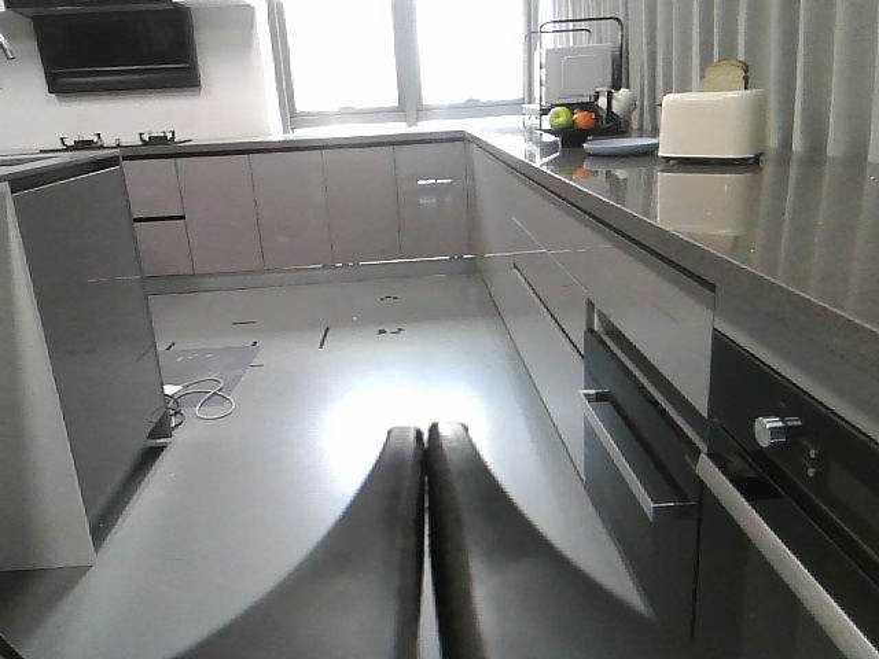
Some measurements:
From the camera's perspective, is 'to the left of the apple' a wrong description of where the toaster is?
Answer: Yes
A lid slides in horizontally and hides the apple only after hiding the toaster. From which side of the image does it enter: left or right?
Answer: Right
